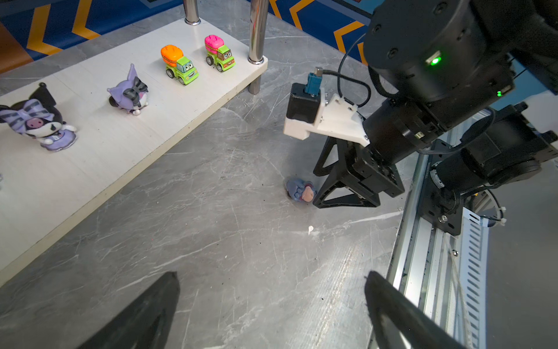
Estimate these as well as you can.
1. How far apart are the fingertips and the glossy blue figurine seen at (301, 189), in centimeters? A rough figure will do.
Approx. 21cm.
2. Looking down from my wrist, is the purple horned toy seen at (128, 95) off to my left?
Yes.
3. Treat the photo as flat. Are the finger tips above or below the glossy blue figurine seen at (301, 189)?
Below.
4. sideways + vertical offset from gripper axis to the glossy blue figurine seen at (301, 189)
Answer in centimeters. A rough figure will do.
4cm to the right, then 7cm down.
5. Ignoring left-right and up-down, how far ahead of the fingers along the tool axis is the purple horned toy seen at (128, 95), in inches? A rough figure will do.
Approx. 7in.
